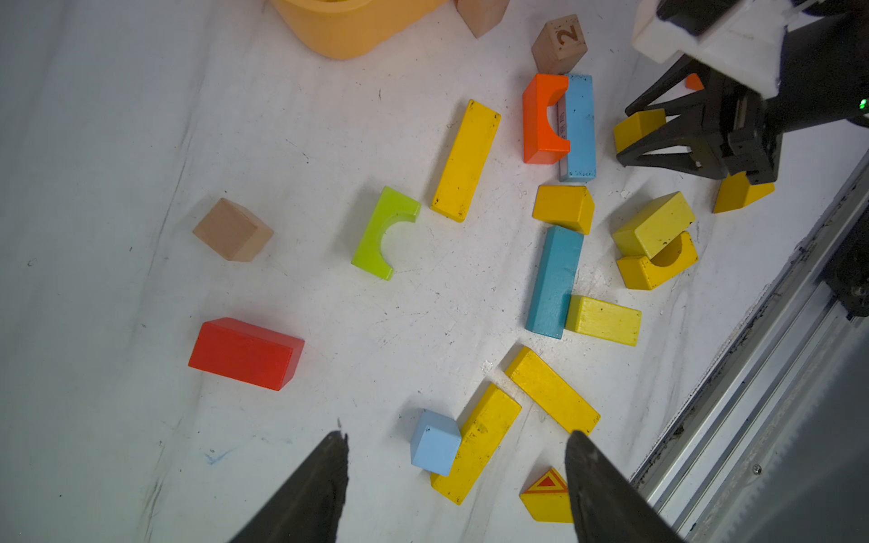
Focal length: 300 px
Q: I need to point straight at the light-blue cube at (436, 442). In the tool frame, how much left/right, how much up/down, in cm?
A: Go 0.9 centimeters left and 12.3 centimeters down.
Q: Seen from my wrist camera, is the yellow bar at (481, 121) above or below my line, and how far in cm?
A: Should be 7.9 centimeters up.
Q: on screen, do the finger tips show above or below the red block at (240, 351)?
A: The finger tips appear below the red block at (240, 351) in the camera image.
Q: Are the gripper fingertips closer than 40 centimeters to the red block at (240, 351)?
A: yep
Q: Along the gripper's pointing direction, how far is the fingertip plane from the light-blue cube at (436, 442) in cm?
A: The light-blue cube at (436, 442) is 8.9 centimeters ahead.
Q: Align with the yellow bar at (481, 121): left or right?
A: Hmm, right.
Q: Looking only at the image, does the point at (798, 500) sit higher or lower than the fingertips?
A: In the image, the point at (798, 500) appears lower than the fingertips.
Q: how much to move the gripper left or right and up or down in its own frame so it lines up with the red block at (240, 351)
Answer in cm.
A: Move the gripper 14.1 centimeters left and 5.0 centimeters down.
